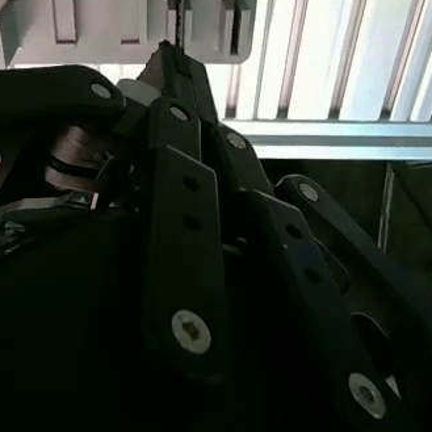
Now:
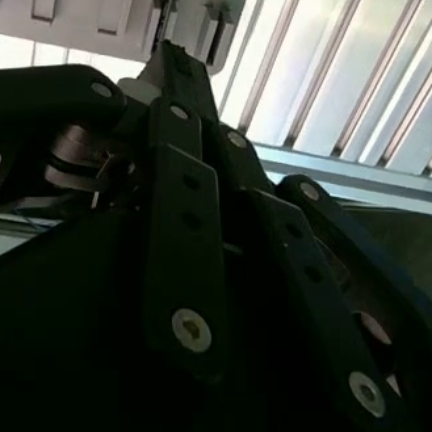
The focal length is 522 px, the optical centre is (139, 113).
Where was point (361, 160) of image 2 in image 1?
[413, 118]
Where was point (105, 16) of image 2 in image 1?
[125, 27]
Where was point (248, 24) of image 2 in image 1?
[267, 4]
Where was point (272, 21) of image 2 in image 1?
out of view
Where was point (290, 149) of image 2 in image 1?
[335, 119]
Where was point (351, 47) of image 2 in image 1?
[377, 7]
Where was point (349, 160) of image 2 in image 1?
[401, 120]
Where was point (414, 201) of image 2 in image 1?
out of view
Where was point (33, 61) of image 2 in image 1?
hidden
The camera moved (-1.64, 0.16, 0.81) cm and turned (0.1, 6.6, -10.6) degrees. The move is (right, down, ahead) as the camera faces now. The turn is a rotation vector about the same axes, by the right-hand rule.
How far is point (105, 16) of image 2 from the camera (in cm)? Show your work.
Match in image 1: (125, 27)
Lens distortion: small
Without the rotation = (125, 27) rotated by (-0.1, -6.6, 10.6) degrees = (81, 21)
Parallax in x = 81 − 105 = -24 px
Pixels from centre = 81 − 139 = -58 px
Depth = (focal length × move right − pixels from centre × move ahead) / parallax = (522 × (-1.64) − (-58) × 0.81) / (-24) = (-856.08 − (-46.98)) / (-24) = -809.1 / (-24) = 33.7 cm
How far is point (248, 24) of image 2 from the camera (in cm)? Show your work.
Match in image 1: (267, 4)
Lens distortion: small
Without the rotation = (267, 4) rotated by (-0.1, -6.6, 10.6) degrees = (222, 27)
Parallax in x = 222 − 248 = -26 px
Pixels from centre = 222 − 139 = 83 px
Depth = (focal length × move right − pixels from centre × move ahead) / parallax = (522 × (-1.64) − 83 × 0.81) / (-26) = (-856.08 − 67.23) / (-26) = -923.31 / (-26) = 35.5 cm
